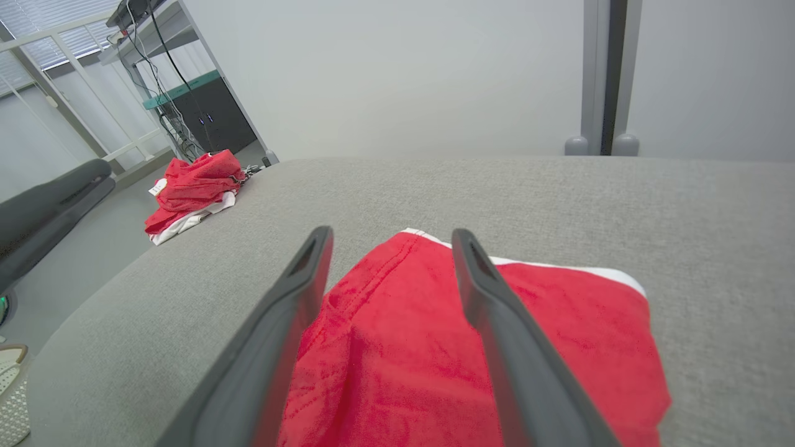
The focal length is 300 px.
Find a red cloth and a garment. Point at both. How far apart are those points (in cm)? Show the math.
Red cloth: at (202, 179), depth ≈ 44.5 cm
Garment: at (189, 221), depth ≈ 46.9 cm
Offset across the image ≈ 7.4 cm
Depth offset = 46.9 - 44.5 = 2.4 cm
Distance = sqrt(offset across the image^2 + depth offset^2) = sqrt(7.4^2 + 2.4^2) = 7.8 cm
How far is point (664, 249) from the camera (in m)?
0.190
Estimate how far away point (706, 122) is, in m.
0.448
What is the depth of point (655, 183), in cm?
24.8
